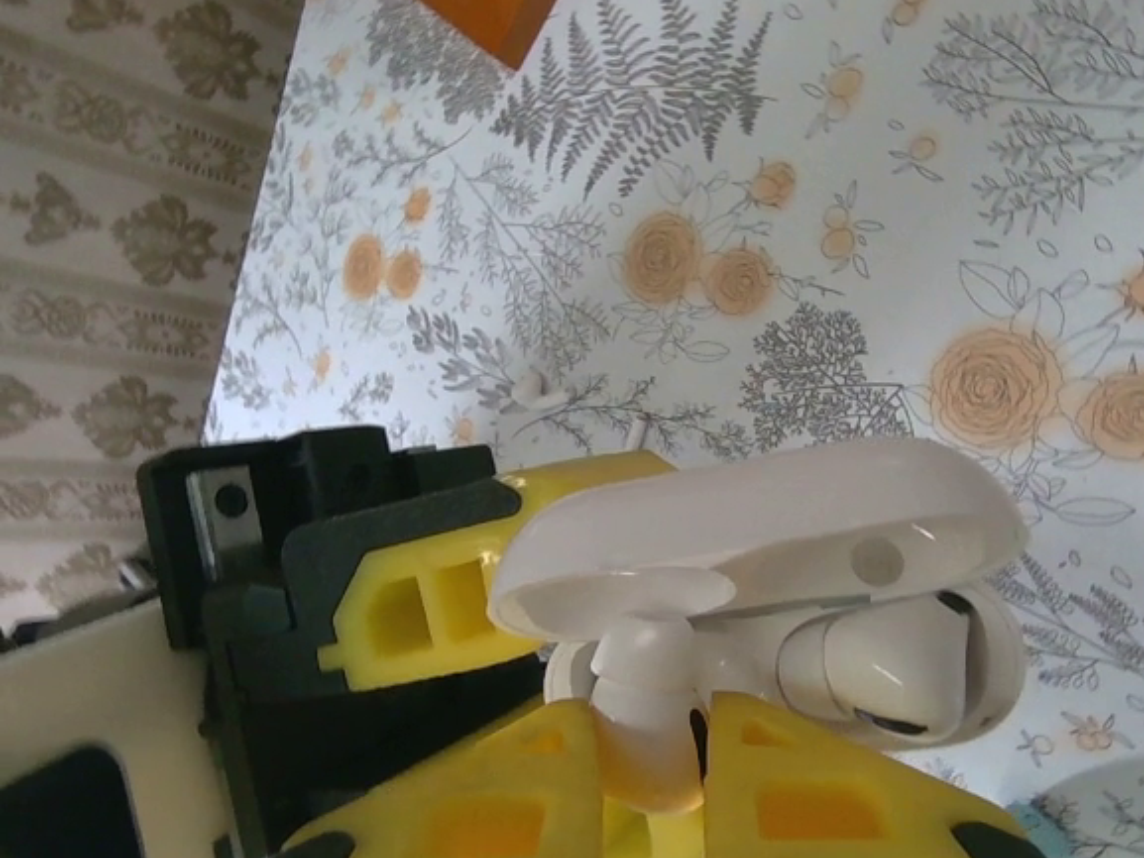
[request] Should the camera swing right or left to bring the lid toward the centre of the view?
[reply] right
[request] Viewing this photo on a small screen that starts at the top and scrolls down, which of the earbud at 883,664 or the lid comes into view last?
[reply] the earbud
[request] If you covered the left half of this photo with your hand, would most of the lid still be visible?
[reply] yes
